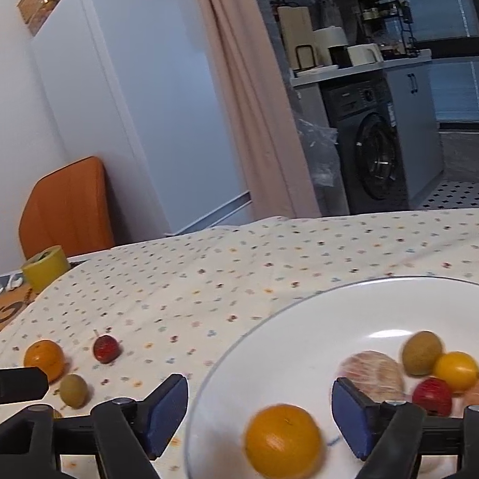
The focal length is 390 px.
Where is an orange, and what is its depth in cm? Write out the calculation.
Pixel: (283, 442)
Opposite edges: (251, 467), (317, 423)
Span in the image = √((317 − 251)² + (467 − 423)²) = 79 px
Real span ≈ 3.8 cm
Distance = focal length × real span / span in the image = 390 × 3.8 / 79 = 18.8 cm
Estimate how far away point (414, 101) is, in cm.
198.2
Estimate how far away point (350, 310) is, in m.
0.252
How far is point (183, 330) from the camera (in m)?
0.340
